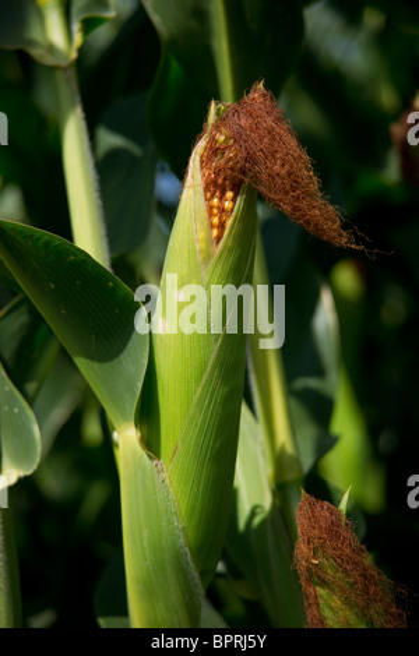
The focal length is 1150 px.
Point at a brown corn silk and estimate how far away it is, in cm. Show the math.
Position in the image: (266, 169)
Edge pixels: (217, 119), (361, 249)
Span in the image = √((361 − 217)² + (249 − 119)²) = 194 px
Real span ≈ 9.7 cm
Depth = focal length × real span / span in the image = 1150 × 9.7 / 194 = 57.5 cm
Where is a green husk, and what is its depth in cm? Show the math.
Position in the image: (199, 370)
Edge pixels: (203, 579), (211, 110)
Span in the image = √((211 − 203)² + (579 − 110)²) = 469 px
Real span ≈ 23.8 cm
Depth = focal length × real span / span in the image = 1150 × 23.8 / 469 = 58.4 cm
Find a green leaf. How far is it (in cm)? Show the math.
Position in the image: (263, 532)
Edge pixels: (243, 404), (282, 627)
Span in the image = √((282 − 243)² + (627 − 404)²) = 226 px
Real span ≈ 13.6 cm
Depth = focal length × real span / span in the image = 1150 × 13.6 / 226 = 69.2 cm
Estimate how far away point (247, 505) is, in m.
0.700
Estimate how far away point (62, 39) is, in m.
0.716
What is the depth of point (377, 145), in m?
1.016
